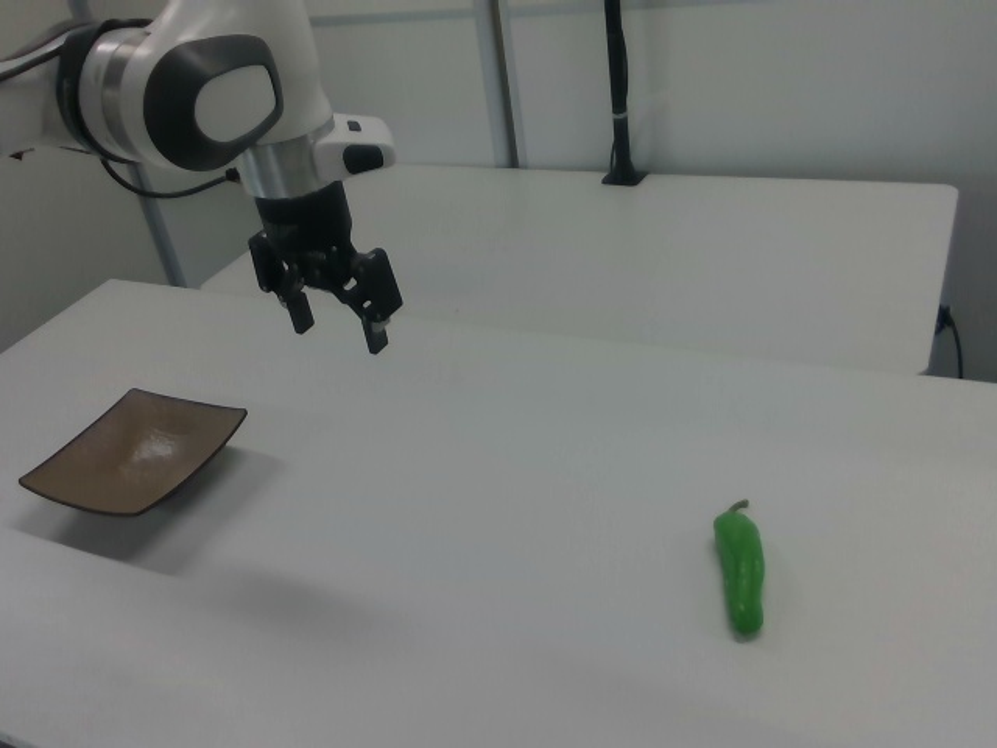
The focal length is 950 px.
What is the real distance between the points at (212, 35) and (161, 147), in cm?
8.7
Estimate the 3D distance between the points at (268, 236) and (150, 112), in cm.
18.9
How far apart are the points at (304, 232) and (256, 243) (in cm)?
9.3
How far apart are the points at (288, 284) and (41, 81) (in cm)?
26.5
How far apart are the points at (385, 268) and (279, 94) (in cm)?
17.9
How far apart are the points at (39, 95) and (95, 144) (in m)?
0.048
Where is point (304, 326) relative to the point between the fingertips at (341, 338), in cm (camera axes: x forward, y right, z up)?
1.6, -3.9, 1.3
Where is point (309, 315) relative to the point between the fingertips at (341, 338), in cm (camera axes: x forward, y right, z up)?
1.8, -3.5, 2.3
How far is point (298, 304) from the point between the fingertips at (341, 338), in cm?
5.3
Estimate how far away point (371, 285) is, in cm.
81.5
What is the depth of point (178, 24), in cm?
65.4
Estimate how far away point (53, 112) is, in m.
0.687
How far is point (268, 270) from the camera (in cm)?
88.4
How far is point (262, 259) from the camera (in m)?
0.874
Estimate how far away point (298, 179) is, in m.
0.760
